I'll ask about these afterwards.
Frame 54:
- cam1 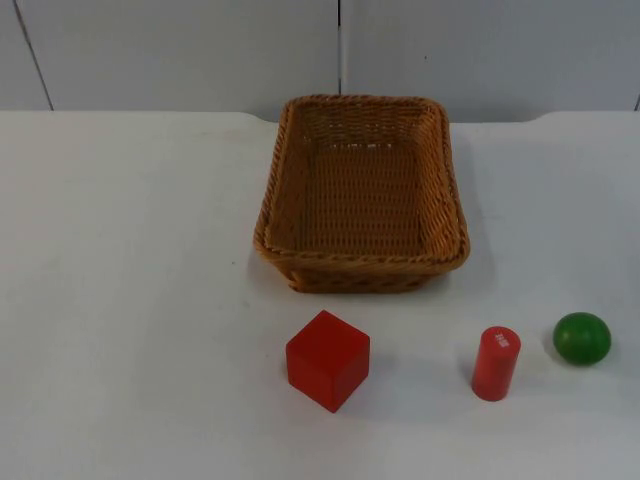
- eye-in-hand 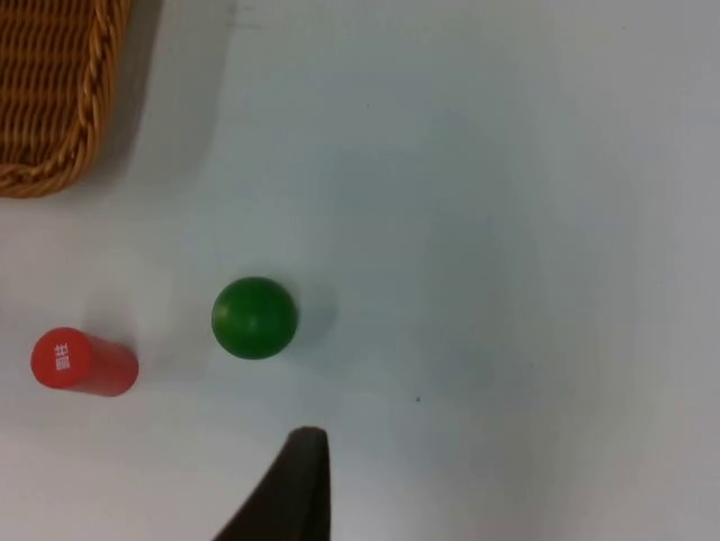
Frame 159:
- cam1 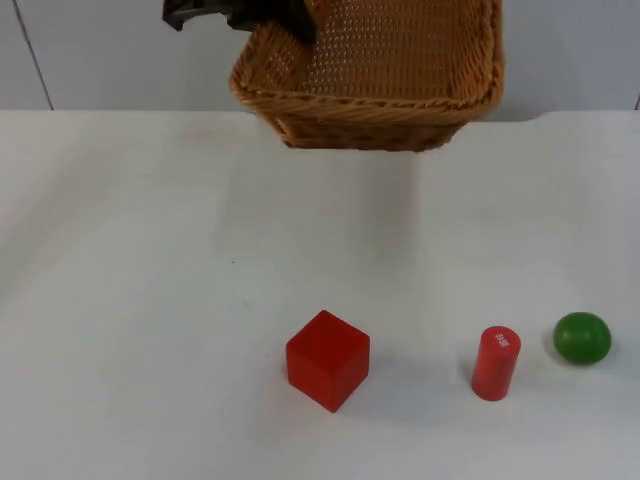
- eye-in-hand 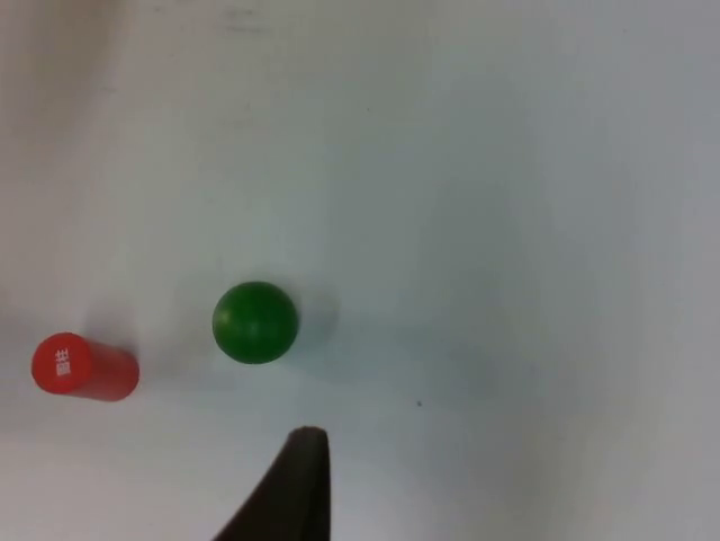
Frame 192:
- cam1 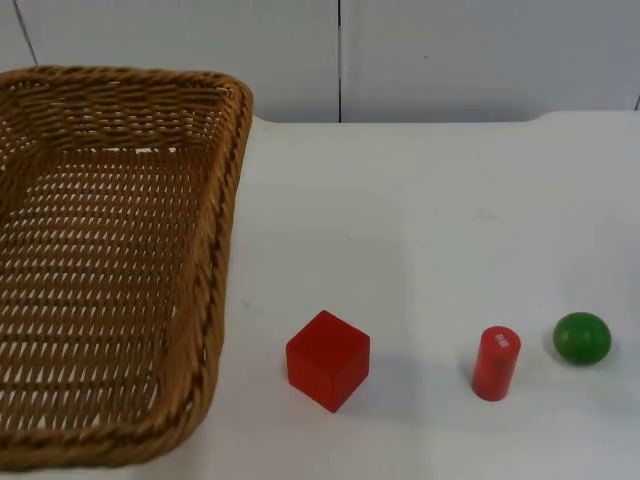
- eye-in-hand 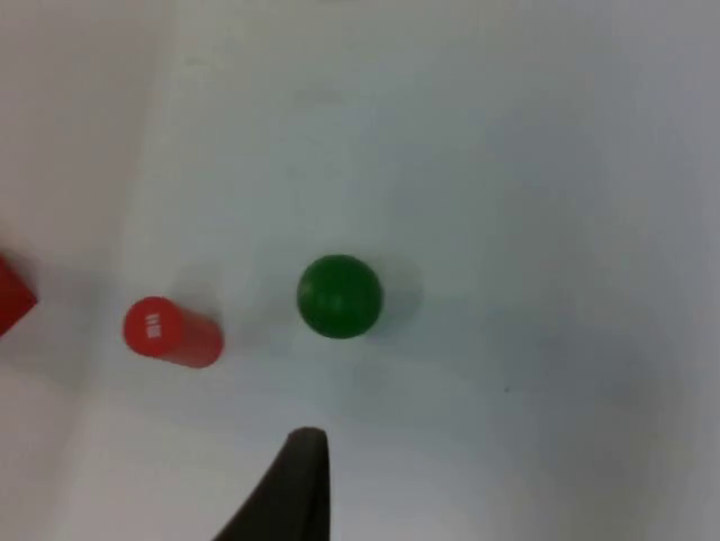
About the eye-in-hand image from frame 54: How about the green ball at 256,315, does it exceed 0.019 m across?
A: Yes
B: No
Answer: A: Yes
